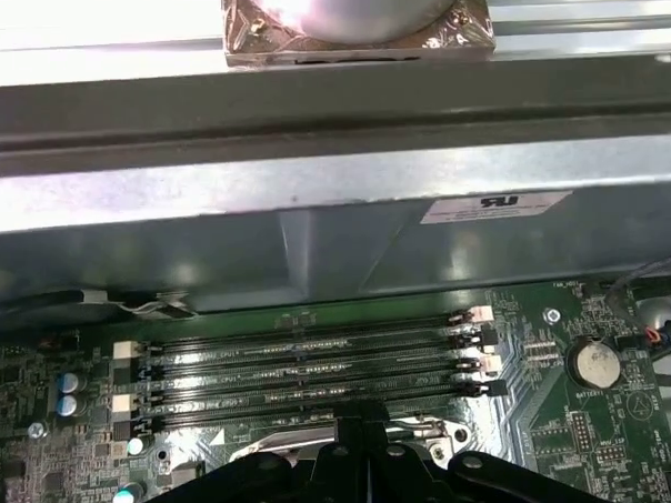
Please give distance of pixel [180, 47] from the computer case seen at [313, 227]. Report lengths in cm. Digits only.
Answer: 21.6
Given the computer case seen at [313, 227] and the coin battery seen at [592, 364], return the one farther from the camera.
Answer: coin battery
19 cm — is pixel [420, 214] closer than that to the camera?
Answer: Yes.
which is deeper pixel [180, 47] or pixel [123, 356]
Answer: pixel [180, 47]
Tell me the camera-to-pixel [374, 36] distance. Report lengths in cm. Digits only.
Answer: 25.4
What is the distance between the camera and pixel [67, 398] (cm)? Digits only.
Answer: 17.8
